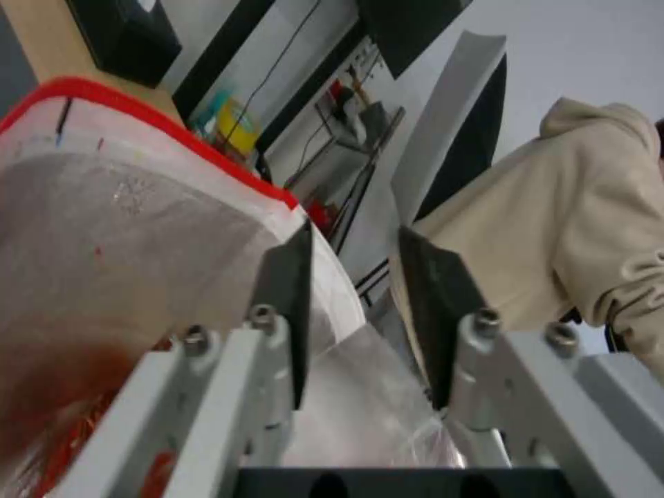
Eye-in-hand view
Query: Calculate the distance from the spot at x=528, y=102 to the spot at x=214, y=25. [m] No need to be exact.
Result: 2.1 meters.
Query: The spot at x=588, y=63 — depth? [m] No need to be exact.
Result: 2.1 meters.
Query: is the spot at x=345, y=131 closer than 1 meter to the camera
Result: No.
